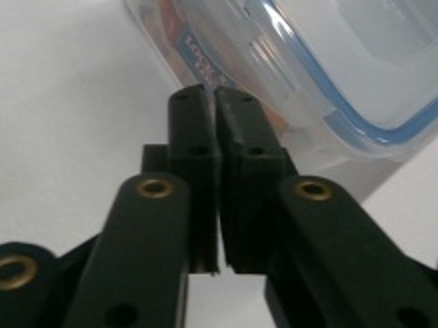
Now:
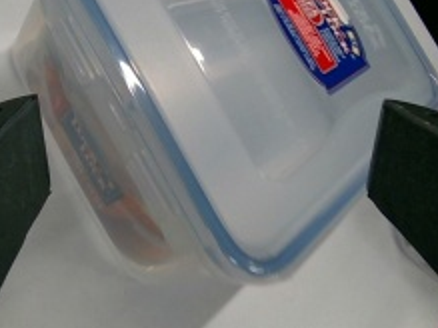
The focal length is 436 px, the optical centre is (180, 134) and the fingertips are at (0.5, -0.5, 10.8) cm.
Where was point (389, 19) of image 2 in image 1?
out of view
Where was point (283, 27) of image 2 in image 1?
out of view
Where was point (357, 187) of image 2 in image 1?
out of view
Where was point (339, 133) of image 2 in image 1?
out of view
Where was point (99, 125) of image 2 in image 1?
[215, 29]
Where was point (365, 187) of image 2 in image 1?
out of view
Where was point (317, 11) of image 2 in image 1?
out of view
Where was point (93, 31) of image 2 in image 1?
out of view
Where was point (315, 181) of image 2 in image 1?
[434, 66]
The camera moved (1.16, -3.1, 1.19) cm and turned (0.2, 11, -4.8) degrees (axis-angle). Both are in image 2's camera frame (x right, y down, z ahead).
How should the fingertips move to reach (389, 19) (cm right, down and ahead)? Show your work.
In image 1: out of view, so can't triangulate
Depth ≈ 22.3 cm
Right of the camera ≈ 10.8 cm
Down from the camera ≈ -6.0 cm
From the fingertips = (right, down, depth) - fingertips = (10.8, -6.0, 22.3) - (0.5, -0.5, 10.8) = (10.3, -5.5, 11.5) cm
Between the fingers? no
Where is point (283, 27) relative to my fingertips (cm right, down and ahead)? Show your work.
In image 1: out of view, so can't triangulate
Depth ≈ 16.1 cm
Right of the camera = (x - centre x) × depth / focal length = (283 - 180) × 16.1 / 436 = 3.8 cm
Down from the camera = (y - centre y) × depth / focal length = (27 - 134) × 16.1 / 436 = -4.0 cm
From the fingertips = (right, down, depth) - fingertips = (3.8, -4.0, 16.1) - (0.5, -0.5, 10.8) = (3.3, -3.5, 5.3) cm
Between the fingers? no
